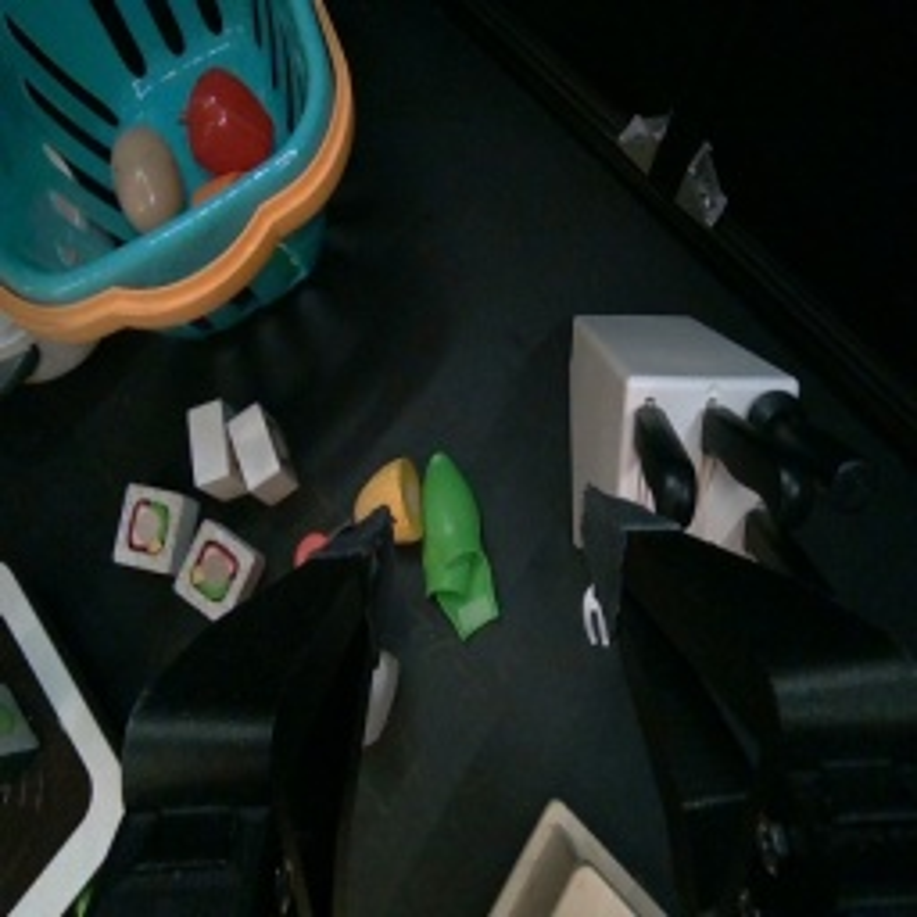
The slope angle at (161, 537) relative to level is 2 deg.
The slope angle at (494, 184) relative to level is 0 deg.
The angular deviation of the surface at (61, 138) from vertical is 14 deg.
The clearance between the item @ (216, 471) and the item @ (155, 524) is 0.5 inches.
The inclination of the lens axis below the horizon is 74 deg.
